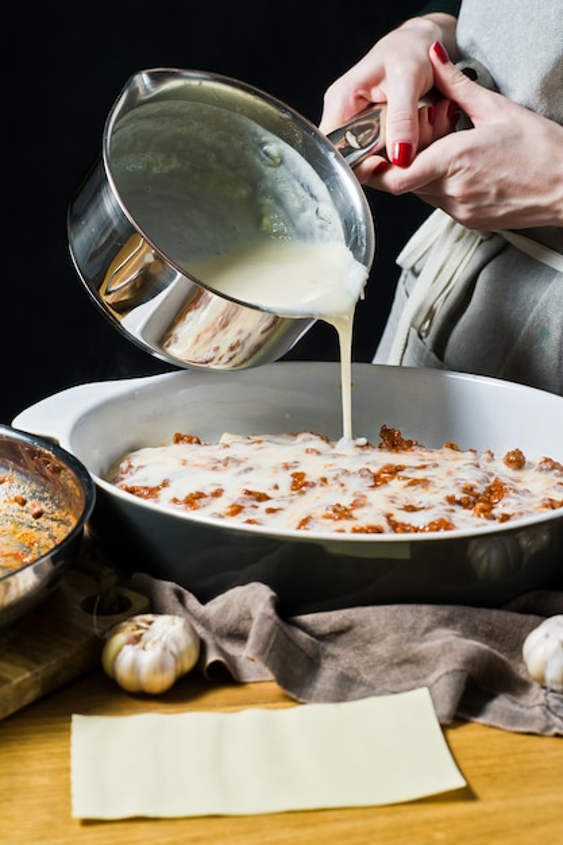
more distant: the stainless steel saucepan or the garlic bulb at (x=150, y=652) = The stainless steel saucepan
grip width for the garlic bulb at (x=150, y=652) = 50 mm
the stainless steel saucepan est. width = 162 mm
